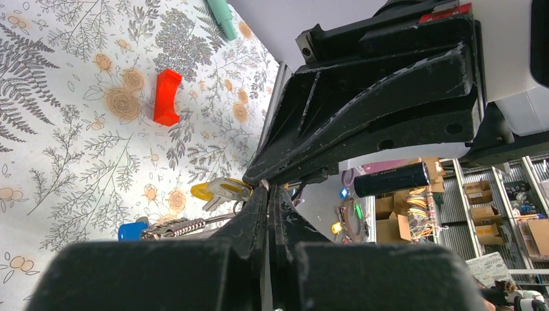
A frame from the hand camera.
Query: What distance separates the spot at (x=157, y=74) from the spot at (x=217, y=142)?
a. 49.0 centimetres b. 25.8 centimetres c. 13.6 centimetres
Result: c
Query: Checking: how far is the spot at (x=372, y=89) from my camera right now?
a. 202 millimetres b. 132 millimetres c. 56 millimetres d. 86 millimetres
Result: b
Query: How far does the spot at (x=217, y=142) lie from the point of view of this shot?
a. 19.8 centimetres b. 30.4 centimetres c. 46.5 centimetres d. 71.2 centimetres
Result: c
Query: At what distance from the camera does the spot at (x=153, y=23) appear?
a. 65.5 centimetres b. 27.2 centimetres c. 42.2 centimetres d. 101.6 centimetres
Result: c
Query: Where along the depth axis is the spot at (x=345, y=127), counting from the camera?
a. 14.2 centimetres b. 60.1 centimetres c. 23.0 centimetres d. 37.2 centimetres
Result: a
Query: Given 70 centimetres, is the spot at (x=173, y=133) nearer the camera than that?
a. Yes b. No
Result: a
